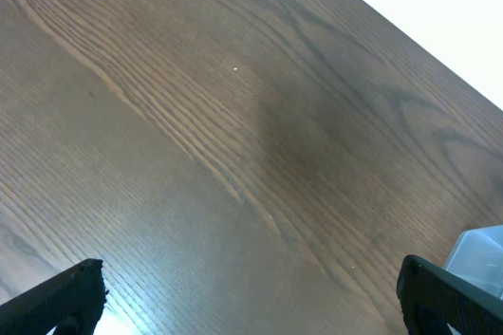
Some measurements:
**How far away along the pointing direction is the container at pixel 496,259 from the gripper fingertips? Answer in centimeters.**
~22.8 cm

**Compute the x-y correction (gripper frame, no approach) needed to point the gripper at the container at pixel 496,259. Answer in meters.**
0.324 m right; 0.210 m down

